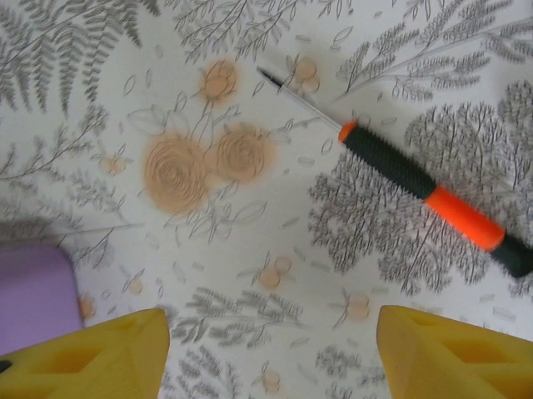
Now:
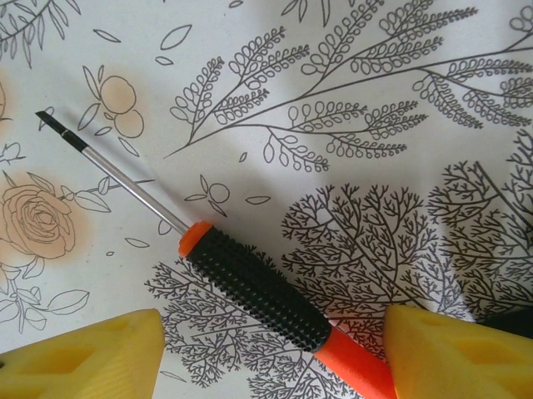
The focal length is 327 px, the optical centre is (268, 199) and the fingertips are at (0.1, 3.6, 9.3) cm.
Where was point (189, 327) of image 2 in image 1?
[337, 220]
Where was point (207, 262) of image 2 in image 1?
[355, 144]
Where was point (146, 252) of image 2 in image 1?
[311, 167]
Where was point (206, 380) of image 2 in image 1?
[346, 265]
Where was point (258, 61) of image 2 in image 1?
[390, 40]
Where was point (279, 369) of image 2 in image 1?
[402, 247]
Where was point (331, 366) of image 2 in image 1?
[438, 208]
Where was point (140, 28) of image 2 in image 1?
[322, 32]
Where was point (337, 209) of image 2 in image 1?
[440, 121]
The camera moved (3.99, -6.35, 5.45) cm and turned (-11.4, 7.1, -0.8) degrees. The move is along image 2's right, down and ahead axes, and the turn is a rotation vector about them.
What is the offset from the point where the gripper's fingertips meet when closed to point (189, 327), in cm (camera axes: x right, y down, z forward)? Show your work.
Match in image 1: (337, 220)
Lens distortion: small
Corrected for the turn = (337, 220) rotated by (11.4, -7.1, 0.8) degrees = (296, 155)
Parallax in y = 155 - 327 = -172 px
Pixels from centre = 155 - 199 = -44 px
Depth = (focal length * move down - pixels from centre * move ahead) / parallax = (327 * (-6.35) - (-44) * 5.45) / (-172) = (-2076.45 - (-239.8)) / (-172) = -1836.65 / (-172) = 10.7 cm
Right of the camera = (x - centre x) * depth / focal length = (189 - 268) * 10.7 / 327 = -2.6 cm
Down from the camera = (y - centre y) * depth / focal length = (327 - 199) * 10.7 / 327 = 4.2 cm
Offset = (right, down, depth) - fingertips = (-2.6, 4.2, 10.7) - (0.1, 3.6, 9.3) = (-2.7, 0.6, 1.4) cm
Between the fingers? maybe
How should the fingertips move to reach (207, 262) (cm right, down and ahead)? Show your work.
Match in image 1: (355, 144)
Lens distortion: small
Corrected for the turn = (355, 144) rotated by (11.4, -7.1, 0.8) degrees = (317, 77)
Parallax in y = 77 - 262 = -185 px
Pixels from centre = 77 - 199 = -122 px
Depth = (focal length * move down - pixels from centre * move ahead) / parallax = (327 * (-6.35) - (-122) * 5.45) / (-185) = (-2076.45 - (-664.9)) / (-185) = -1411.55 / (-185) = 7.6 cm
Right of the camera = (x - centre x) * depth / focal length = (207 - 268) * 7.6 / 327 = -1.4 cm
Down from the camera = (y - centre y) * depth / focal length = (262 - 199) * 7.6 / 327 = 1.5 cm
Offset = (right, down, depth) - fingertips = (-1.4, 1.5, 7.6) - (0.1, 3.6, 9.3) = (-1.5, -2.1, -1.7) cm
Between the fingers? no
